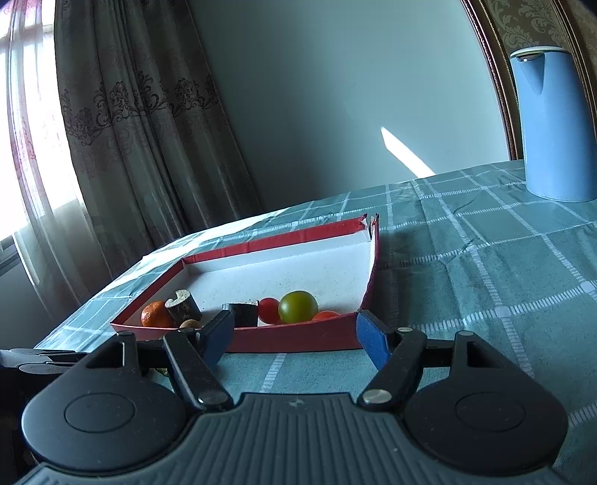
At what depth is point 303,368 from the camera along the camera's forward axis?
19.5 cm

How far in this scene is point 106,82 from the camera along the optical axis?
78.5 centimetres

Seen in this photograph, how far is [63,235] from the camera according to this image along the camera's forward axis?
2.472 feet

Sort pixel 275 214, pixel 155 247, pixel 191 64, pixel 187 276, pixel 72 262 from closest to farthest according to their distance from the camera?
pixel 187 276, pixel 275 214, pixel 72 262, pixel 155 247, pixel 191 64

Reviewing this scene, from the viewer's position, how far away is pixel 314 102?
3.525 feet

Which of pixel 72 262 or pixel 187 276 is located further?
pixel 72 262

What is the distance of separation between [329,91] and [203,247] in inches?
33.19

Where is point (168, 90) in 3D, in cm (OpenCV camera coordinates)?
(-60.1, -74.8, 107.7)

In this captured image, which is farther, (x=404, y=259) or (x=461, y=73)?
(x=461, y=73)

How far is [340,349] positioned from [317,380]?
1.23 inches

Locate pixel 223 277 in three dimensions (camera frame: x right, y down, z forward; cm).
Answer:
(-10.5, 4.2, 40.0)

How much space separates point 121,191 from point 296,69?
88.6cm

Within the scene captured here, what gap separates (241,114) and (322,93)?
1.485 feet

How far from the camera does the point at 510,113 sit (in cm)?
61.0

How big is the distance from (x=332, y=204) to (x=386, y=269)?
338mm

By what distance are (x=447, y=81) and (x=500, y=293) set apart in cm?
92.5

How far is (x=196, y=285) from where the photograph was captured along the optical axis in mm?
402

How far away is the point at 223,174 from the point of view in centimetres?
131.1

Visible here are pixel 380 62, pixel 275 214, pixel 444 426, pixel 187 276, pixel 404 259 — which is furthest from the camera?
pixel 380 62

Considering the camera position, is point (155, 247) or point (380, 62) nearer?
point (380, 62)

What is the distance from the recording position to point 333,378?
6.95 inches

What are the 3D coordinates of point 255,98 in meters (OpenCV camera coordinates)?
(-0.193, -0.721, 1.199)

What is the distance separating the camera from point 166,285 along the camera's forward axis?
40.4cm
